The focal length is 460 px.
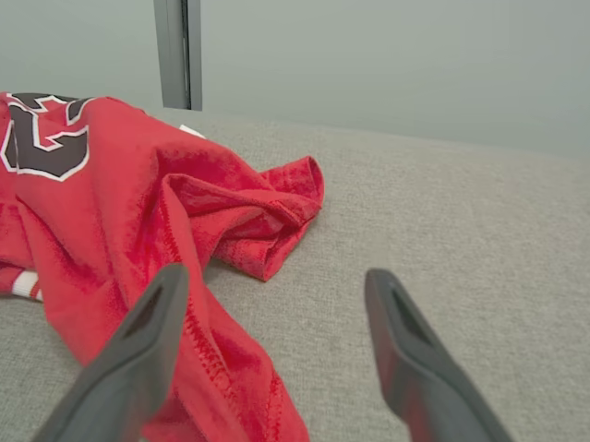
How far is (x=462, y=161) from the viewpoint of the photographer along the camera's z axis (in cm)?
38.3

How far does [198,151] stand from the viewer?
20.8 centimetres

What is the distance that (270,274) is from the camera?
227mm

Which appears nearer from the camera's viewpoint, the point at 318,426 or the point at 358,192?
the point at 318,426

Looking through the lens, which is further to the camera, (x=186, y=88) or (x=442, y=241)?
(x=186, y=88)

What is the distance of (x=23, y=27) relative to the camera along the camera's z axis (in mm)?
663

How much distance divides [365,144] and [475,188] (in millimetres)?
101

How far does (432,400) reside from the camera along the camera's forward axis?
0.075m

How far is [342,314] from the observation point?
213mm

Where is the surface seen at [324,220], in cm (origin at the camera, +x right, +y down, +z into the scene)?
(1.8, 0.0, 27.4)

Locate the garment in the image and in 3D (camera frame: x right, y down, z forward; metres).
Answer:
(62, 177), at (-0.109, -0.020, 0.210)

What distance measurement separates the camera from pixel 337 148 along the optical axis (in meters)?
0.376

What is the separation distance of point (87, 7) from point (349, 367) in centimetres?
66.1

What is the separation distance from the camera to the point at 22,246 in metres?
0.204

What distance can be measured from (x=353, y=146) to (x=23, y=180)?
0.826 feet

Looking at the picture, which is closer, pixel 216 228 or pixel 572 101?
pixel 216 228

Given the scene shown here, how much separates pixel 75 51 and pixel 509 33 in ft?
1.998

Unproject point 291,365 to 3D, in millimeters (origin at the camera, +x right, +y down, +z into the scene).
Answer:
(-2, 61, 187)
